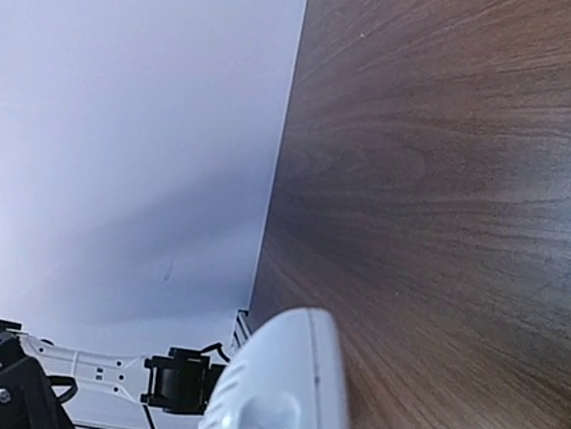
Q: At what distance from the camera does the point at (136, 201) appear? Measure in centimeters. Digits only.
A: 74.1
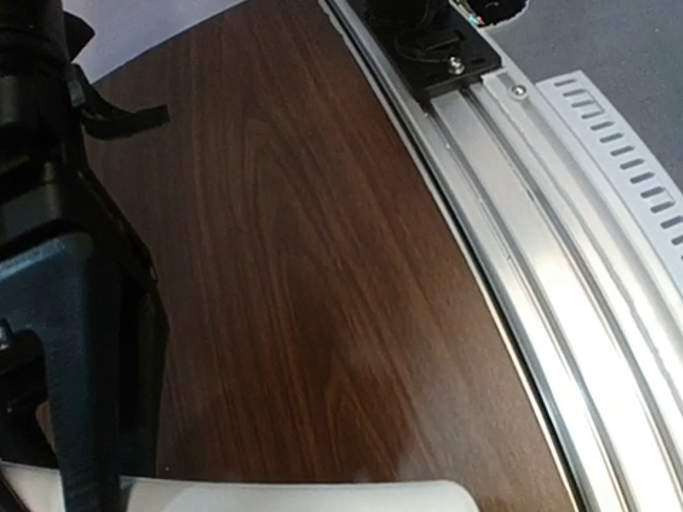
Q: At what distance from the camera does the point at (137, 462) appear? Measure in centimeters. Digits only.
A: 10.8
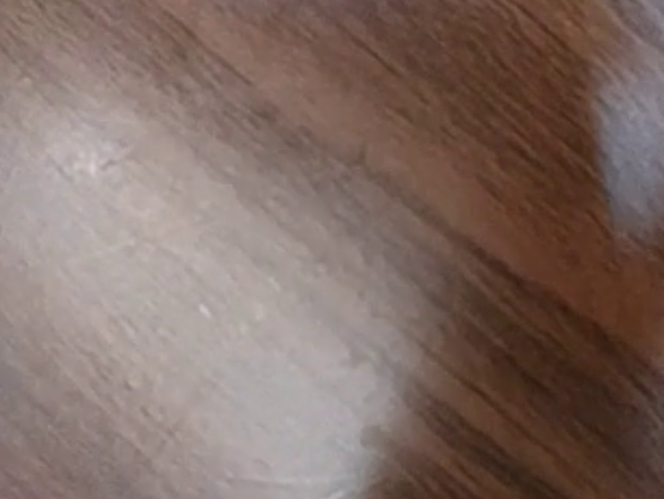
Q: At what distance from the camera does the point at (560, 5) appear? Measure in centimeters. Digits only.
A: 7.8
